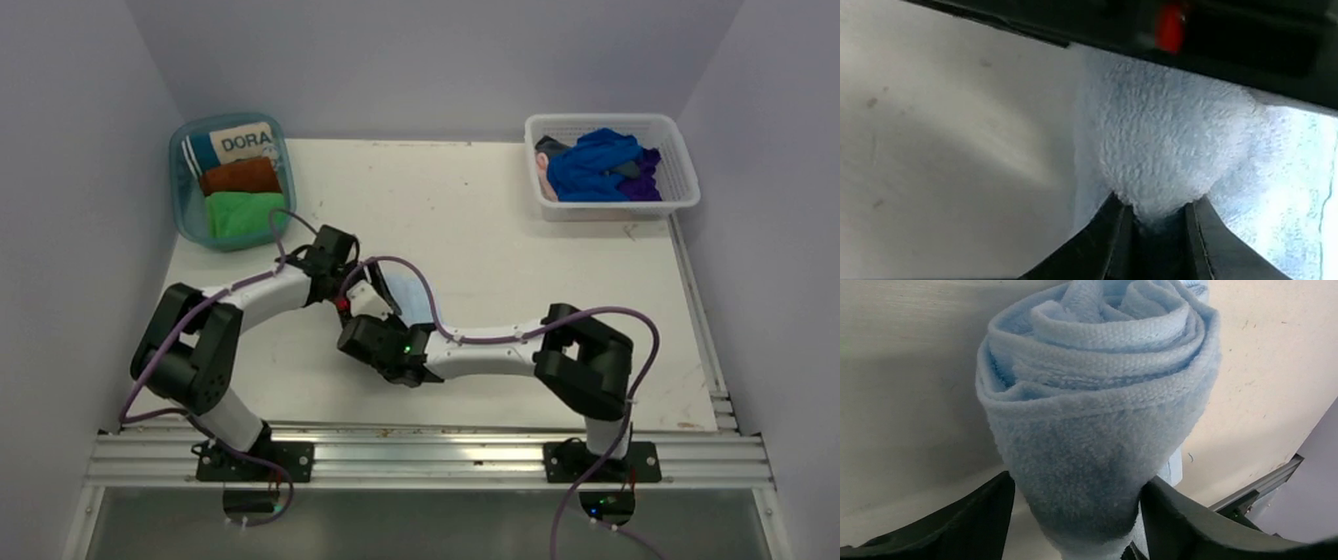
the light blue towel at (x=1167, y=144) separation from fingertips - 0.036 metres
